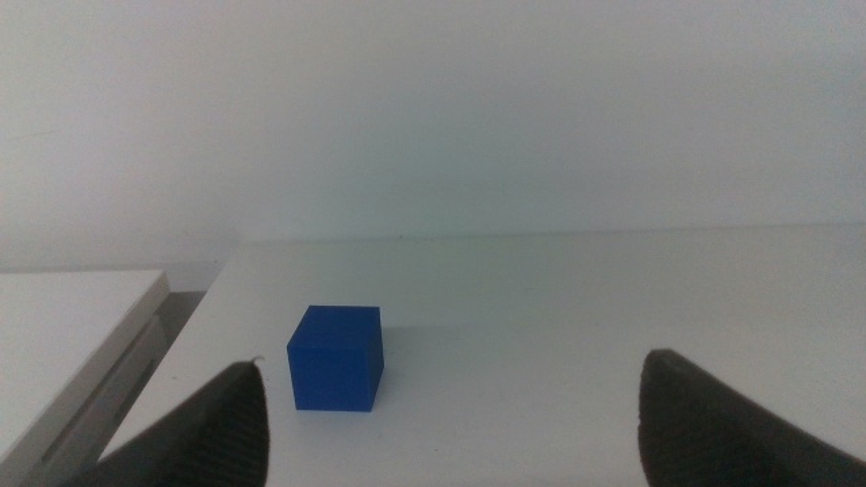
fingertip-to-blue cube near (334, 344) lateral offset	left by 6.6 cm
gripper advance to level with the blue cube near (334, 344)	23.5 cm
